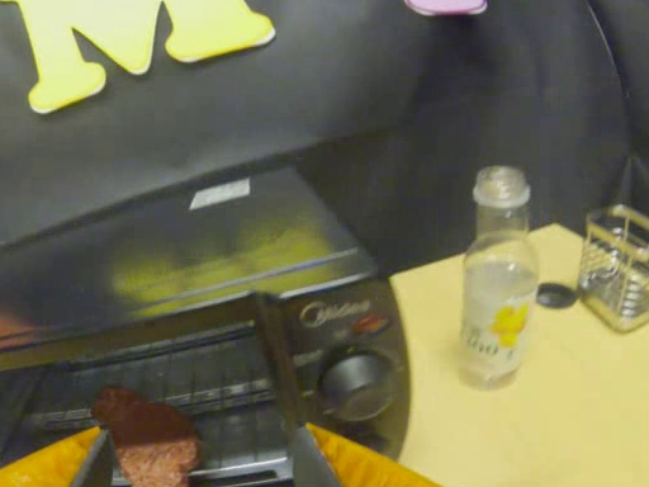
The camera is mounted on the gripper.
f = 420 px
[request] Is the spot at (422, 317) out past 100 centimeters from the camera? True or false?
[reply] false
